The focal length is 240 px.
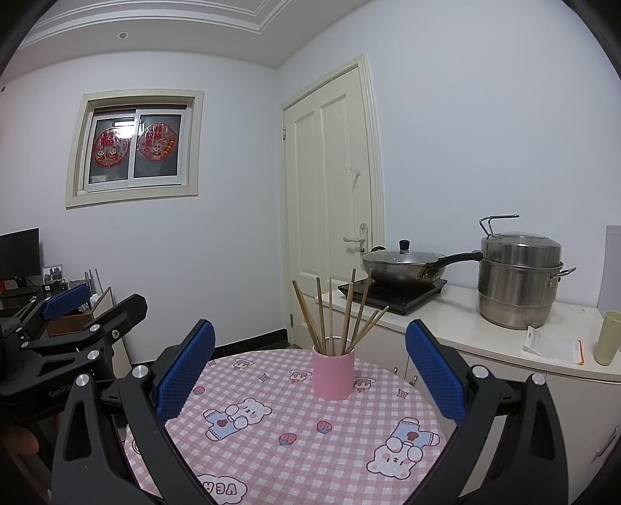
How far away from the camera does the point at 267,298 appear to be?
194.2 cm

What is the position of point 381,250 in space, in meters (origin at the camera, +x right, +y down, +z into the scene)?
(0.293, -0.011, 0.949)

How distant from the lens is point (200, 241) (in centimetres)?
159.0

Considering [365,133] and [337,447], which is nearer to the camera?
[337,447]

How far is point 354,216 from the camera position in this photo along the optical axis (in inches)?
52.15

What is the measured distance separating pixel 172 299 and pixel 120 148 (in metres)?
1.188

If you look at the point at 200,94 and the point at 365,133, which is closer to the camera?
the point at 365,133

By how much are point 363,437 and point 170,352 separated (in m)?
0.366

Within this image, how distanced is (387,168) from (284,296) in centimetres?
134.8

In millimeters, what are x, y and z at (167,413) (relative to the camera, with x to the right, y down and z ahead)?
(-53, 60, 63)

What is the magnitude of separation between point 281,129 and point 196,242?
3.719ft

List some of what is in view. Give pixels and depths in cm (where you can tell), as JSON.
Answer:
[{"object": "monitor", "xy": [19, 253]}, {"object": "pale green cup", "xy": [607, 338]}, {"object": "stacked steel steamer pot", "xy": [517, 280]}, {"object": "white counter", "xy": [484, 333], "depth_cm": 45.6}, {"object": "lidded wok", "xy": [404, 264], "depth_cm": 69.0}]

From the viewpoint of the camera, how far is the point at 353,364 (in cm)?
41.3

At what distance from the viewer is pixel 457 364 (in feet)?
0.252

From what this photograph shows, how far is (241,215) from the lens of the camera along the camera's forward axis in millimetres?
1761

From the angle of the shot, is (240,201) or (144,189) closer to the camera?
(144,189)

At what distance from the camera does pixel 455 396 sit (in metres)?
0.066

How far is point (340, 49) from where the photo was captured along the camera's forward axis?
118.0cm
